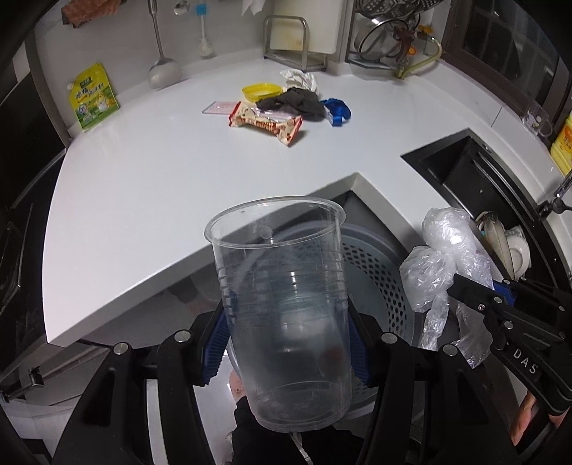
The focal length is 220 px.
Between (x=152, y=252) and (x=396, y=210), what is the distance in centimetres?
28.1

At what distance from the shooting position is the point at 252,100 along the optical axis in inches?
13.81

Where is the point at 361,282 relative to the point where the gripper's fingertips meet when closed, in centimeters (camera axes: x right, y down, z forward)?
(13.7, 4.3, 24.8)

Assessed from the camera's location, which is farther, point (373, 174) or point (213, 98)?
point (213, 98)

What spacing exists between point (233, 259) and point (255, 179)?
182 millimetres

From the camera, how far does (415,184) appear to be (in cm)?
26.4

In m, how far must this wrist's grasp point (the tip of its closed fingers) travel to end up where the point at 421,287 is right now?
0.101

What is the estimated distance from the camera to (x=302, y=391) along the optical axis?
0.077m

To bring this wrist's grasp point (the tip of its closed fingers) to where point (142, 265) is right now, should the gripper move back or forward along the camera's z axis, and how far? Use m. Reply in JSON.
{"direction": "forward", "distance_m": 0.062}

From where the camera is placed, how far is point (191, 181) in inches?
9.79

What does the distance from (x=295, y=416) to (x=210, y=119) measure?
1.326 ft

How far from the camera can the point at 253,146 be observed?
283mm

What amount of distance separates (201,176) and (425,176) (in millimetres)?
318

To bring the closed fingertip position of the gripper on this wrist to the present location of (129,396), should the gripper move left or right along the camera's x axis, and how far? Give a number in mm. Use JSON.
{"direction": "left", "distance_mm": 51}

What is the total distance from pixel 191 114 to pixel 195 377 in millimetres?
422

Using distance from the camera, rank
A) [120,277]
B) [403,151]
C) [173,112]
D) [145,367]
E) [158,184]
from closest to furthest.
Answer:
[145,367] < [120,277] < [158,184] < [403,151] < [173,112]

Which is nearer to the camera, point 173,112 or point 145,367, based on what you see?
point 145,367

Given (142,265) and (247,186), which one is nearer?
(142,265)

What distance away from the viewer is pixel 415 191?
25.7cm

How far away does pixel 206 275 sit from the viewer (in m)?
0.270

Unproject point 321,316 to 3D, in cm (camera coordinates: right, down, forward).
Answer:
(1.4, 3.0, 8.2)

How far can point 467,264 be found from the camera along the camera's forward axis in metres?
0.125

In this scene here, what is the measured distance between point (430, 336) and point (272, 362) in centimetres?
12.2

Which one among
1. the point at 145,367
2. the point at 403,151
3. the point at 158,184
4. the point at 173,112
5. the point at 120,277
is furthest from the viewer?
the point at 173,112

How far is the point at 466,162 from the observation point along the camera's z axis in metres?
0.444

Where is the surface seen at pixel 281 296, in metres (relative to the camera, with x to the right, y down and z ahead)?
(-0.002, 0.022, 0.081)

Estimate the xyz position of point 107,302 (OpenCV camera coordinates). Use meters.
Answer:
(-0.192, 0.067, 0.169)
